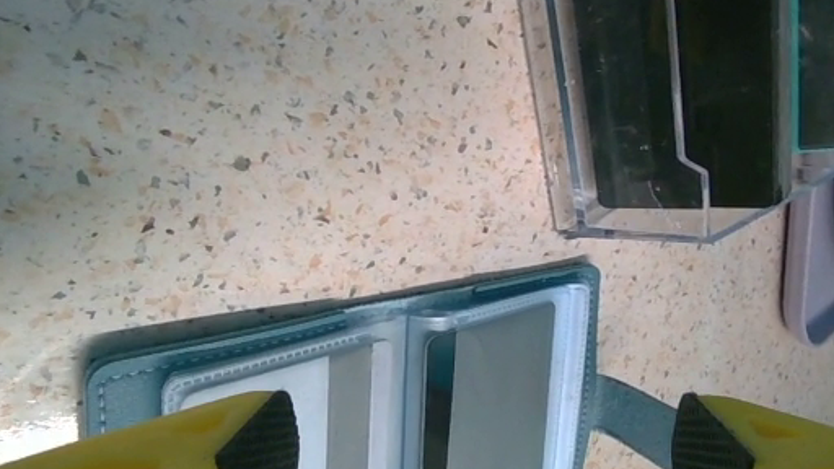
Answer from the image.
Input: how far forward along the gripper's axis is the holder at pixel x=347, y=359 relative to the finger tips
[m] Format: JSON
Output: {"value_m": 0.053}
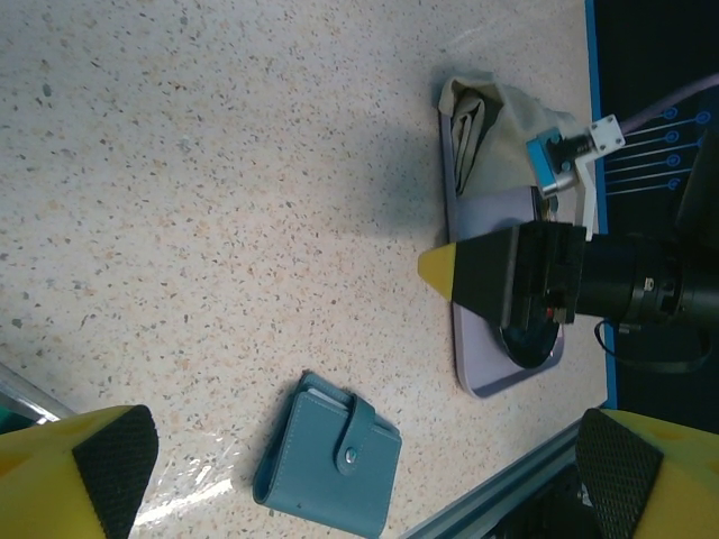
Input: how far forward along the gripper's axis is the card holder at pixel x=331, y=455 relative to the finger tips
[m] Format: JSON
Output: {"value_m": 0.126}
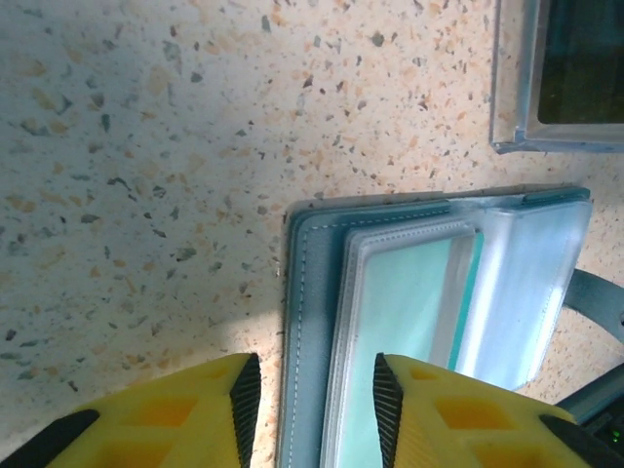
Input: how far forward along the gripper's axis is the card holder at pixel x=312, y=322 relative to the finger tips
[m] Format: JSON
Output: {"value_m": 0.015}
